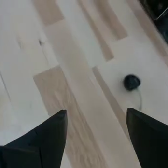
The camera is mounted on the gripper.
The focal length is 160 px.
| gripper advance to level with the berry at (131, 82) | 13.8 centimeters |
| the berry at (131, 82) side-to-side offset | right 6.8 centimeters |
